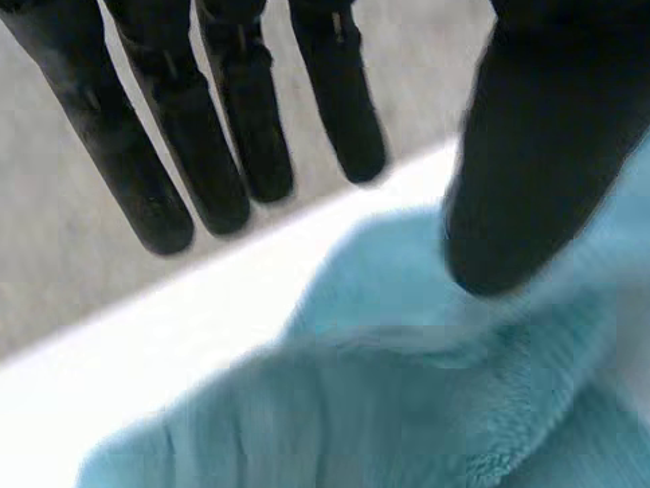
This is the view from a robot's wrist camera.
Judging by eye, pixel (130,291) is 607 mm from the camera.
Judging by eye, pixel (79,391) is 443 mm from the camera.
Judging by eye, pixel (89,315) is 591 mm from the camera.
Judging by eye, pixel (54,264) is 568 mm from the camera.
